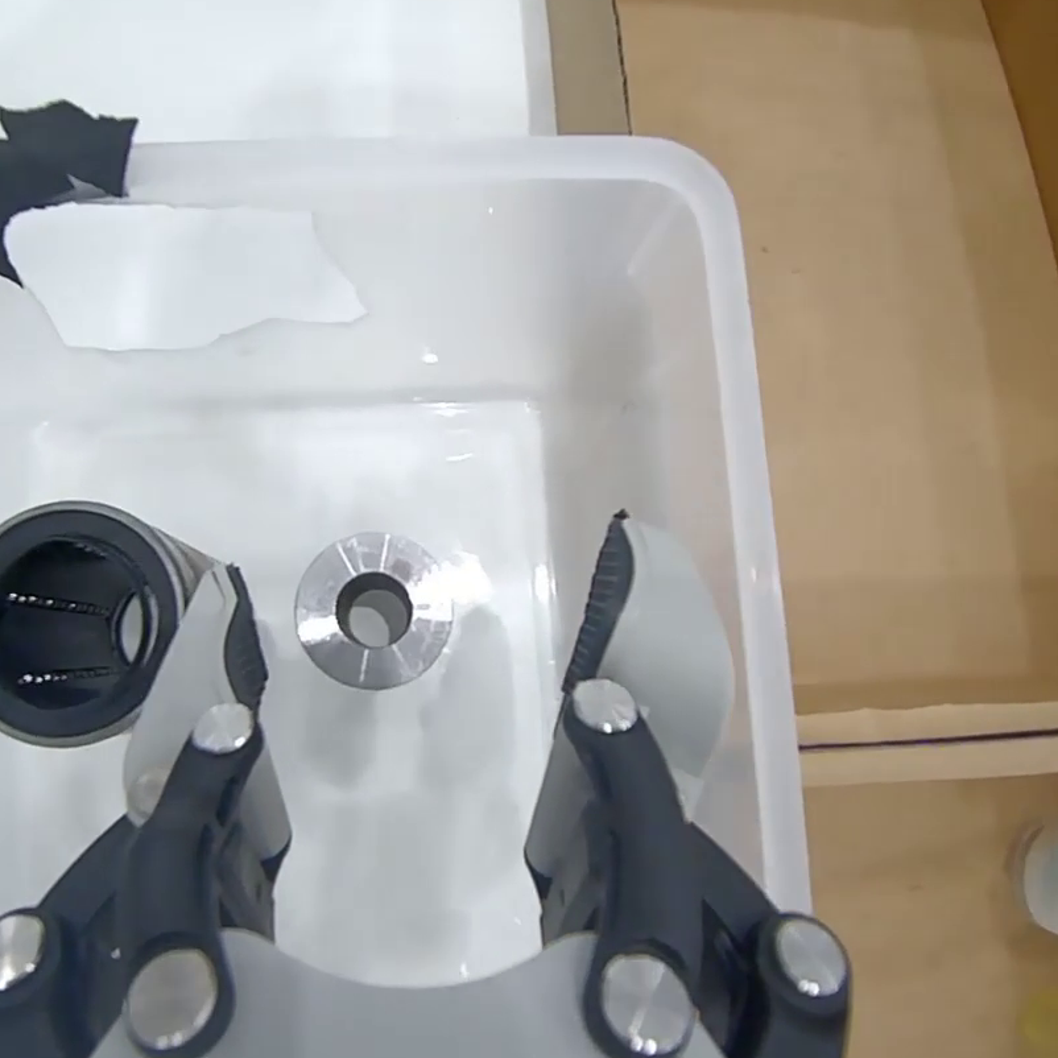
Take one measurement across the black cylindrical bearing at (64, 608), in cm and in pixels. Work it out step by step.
True size ≈ 5.1 cm
Edges: (2, 733), (115, 509)
Size in the image = √((115 − 2)² + (733 − 509)²) = 251 px
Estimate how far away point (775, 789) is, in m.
0.10
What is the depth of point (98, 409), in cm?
20.5
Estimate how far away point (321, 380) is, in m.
0.20
